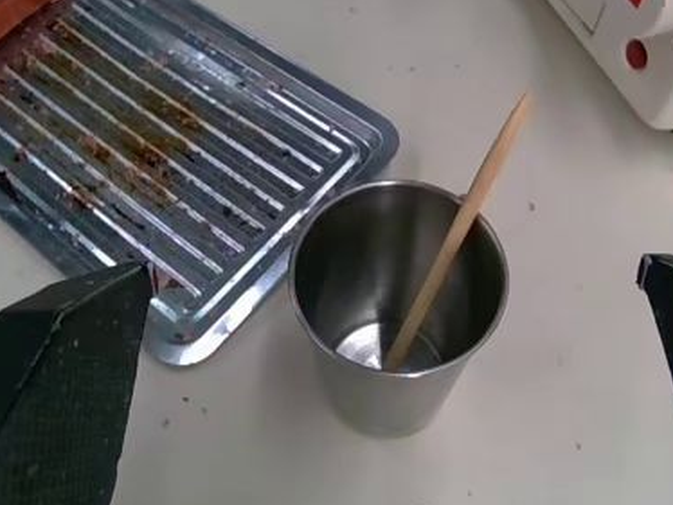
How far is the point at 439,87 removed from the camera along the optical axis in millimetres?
346

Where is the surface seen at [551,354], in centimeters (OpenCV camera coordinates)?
(8.1, 3.9, 26.8)

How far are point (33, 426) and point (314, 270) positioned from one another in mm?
154

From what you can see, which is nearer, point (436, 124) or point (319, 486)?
point (319, 486)

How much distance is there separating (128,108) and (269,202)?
0.087m

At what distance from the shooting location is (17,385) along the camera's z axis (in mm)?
67

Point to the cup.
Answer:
(400, 329)

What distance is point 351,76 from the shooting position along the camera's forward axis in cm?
35.2

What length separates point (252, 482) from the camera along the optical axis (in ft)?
0.808

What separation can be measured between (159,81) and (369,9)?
11.9cm

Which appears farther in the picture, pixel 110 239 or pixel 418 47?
pixel 418 47

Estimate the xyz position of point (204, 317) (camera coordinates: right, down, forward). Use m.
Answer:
(-0.050, 0.024, 0.273)

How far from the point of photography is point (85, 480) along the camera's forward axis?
80 mm

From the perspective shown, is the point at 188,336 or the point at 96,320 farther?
the point at 188,336

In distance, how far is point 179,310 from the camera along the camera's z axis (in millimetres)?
275

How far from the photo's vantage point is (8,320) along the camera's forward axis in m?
0.076

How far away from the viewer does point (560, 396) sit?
0.259 m

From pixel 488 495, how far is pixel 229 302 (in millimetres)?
117
